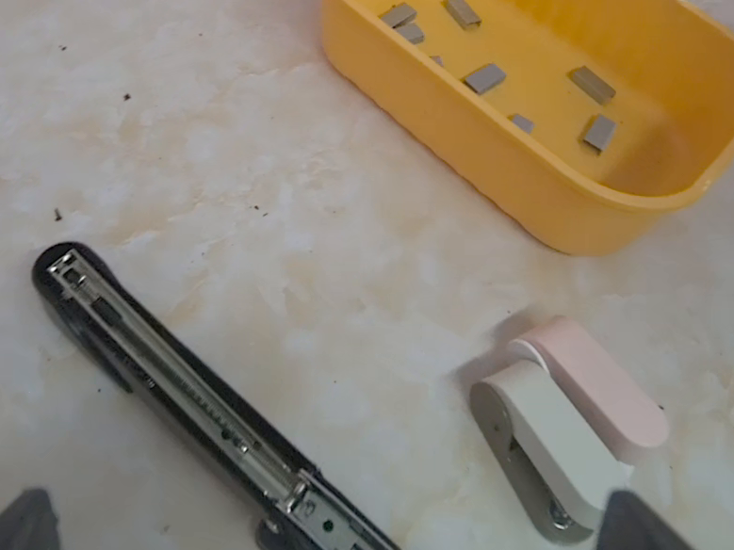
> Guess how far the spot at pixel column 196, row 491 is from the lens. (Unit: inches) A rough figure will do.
10 inches
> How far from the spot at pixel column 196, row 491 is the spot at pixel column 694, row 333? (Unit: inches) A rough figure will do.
10 inches
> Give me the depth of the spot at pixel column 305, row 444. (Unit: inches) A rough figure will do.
11 inches
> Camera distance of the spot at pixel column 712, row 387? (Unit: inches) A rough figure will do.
13 inches
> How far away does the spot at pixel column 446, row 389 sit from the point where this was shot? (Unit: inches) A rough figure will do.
12 inches
